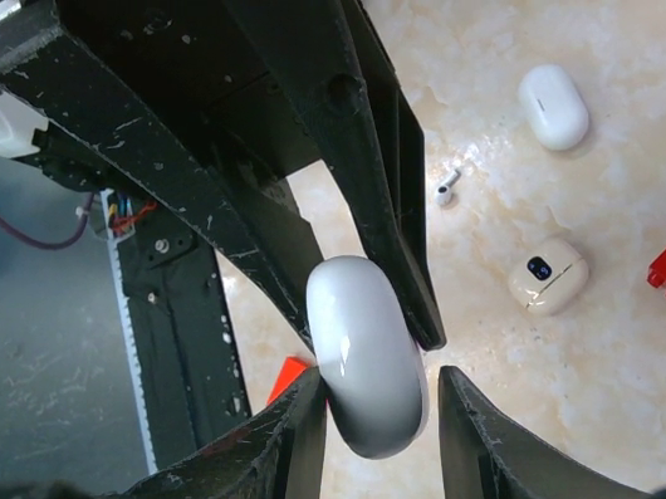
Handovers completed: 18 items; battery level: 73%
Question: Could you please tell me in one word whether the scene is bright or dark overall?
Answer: Bright

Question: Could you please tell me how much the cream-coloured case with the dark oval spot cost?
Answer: I'm afraid I can't tell its price from the photo.

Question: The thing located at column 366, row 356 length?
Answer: 51 mm

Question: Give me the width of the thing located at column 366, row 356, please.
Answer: 24 mm

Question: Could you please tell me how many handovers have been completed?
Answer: 18 items

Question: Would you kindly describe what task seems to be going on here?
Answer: A robot arm appears to be handing over or taking a smooth white case at another gripper.

